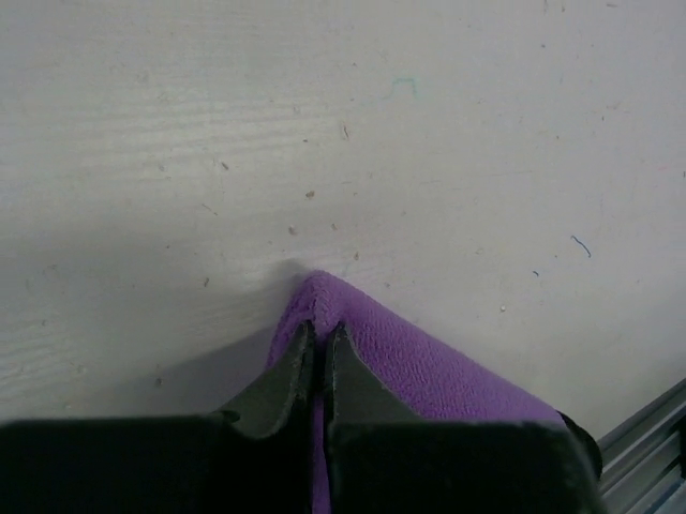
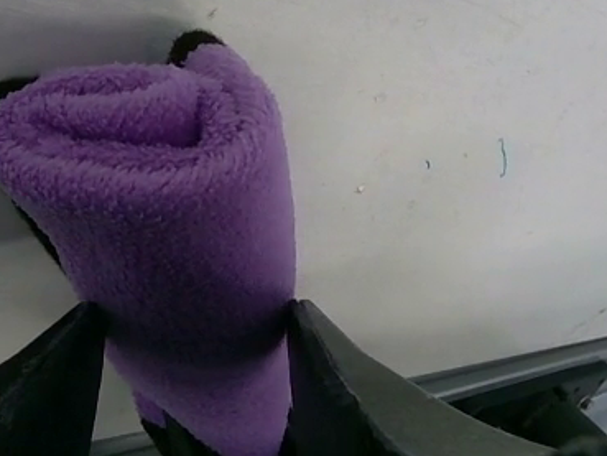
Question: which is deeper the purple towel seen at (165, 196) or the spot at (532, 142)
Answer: Farther: the spot at (532, 142)

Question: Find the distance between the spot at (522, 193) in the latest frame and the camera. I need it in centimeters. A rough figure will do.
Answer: About 30 centimetres from the camera.

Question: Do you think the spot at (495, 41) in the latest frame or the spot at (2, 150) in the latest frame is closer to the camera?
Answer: The spot at (2, 150) in the latest frame is the nearer one.

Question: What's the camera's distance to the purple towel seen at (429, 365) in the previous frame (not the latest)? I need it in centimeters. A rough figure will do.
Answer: Close to 16 centimetres.

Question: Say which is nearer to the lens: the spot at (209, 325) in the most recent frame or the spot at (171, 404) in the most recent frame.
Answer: The spot at (209, 325) in the most recent frame is the nearer one.

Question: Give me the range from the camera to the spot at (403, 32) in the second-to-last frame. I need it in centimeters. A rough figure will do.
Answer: Estimated at 17 centimetres.

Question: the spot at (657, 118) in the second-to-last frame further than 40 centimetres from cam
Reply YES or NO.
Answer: NO.

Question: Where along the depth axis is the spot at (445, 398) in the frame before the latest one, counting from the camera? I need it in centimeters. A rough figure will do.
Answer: Maybe 16 centimetres.

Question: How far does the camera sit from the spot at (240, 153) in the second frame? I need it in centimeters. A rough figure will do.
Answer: The camera is 11 centimetres from the spot at (240, 153) in the second frame.

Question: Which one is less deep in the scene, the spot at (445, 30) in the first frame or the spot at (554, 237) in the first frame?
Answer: The spot at (445, 30) in the first frame, by the look of it.

